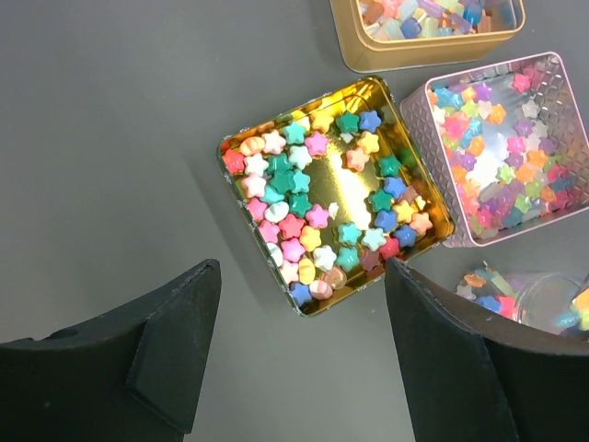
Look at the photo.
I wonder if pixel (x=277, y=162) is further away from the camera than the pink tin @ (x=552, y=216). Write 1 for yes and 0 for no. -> 0
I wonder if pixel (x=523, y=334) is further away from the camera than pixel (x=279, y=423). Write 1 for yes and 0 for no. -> 0
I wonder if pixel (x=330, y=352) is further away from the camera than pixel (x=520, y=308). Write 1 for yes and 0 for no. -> 1
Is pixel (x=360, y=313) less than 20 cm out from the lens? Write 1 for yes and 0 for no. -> 0
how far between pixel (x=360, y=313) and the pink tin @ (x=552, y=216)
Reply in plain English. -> My estimate is 24.3 cm.
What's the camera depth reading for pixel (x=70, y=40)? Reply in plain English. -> Close to 33.0 cm.
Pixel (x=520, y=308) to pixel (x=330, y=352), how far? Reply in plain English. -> About 17.5 cm apart.
